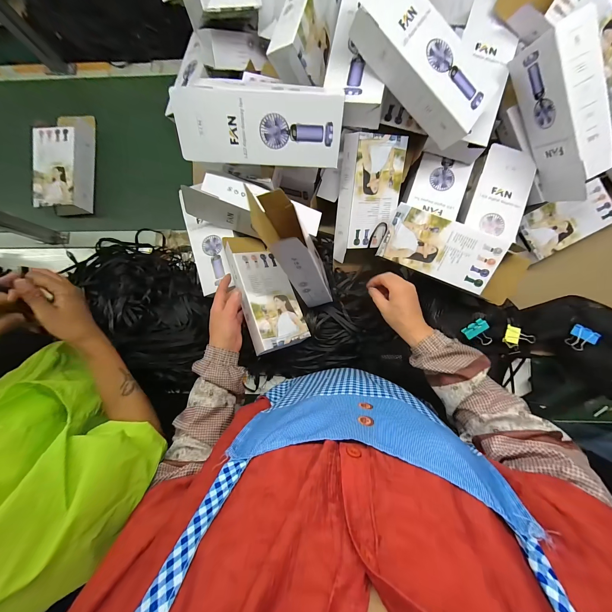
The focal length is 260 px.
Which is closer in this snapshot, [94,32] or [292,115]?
[292,115]

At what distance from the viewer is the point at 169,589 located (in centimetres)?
15.9

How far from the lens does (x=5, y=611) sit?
20.7 centimetres

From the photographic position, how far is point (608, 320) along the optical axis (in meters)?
0.50

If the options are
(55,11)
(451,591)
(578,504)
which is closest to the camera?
(451,591)

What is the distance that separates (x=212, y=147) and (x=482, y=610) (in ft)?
1.83

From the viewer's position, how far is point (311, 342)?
1.721ft

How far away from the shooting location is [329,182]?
1.730ft

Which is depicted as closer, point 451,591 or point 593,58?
point 451,591

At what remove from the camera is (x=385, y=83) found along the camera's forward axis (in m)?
0.40

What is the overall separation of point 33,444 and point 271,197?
1.495ft

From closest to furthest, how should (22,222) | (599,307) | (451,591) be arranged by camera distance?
(451,591), (599,307), (22,222)

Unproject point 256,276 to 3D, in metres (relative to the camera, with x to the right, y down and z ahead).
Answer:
(-0.094, -0.056, 0.492)

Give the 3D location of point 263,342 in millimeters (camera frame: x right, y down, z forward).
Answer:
(-75, 63, 454)

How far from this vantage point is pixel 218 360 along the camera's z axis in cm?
41.6

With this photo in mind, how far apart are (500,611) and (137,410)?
1.453ft

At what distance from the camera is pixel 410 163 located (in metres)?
0.52

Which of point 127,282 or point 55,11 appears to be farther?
point 55,11

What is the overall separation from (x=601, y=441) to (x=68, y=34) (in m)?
1.73

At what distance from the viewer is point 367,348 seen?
20.98 inches

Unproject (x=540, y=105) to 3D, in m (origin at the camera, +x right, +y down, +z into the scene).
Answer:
(0.384, -0.328, 0.428)

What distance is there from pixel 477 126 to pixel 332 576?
62.4 centimetres

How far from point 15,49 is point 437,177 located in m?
1.23
